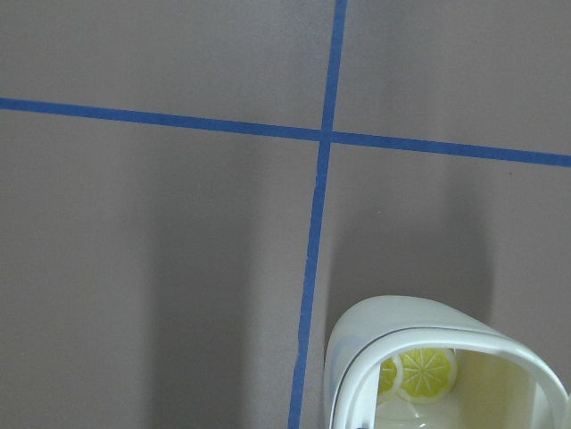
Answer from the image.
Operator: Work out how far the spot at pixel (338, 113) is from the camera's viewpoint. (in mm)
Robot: Approx. 368 mm
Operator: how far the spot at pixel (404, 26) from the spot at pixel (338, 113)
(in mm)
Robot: Approx. 97 mm
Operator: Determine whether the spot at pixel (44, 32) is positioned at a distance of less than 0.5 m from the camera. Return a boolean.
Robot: True
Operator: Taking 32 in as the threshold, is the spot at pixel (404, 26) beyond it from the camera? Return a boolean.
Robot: False
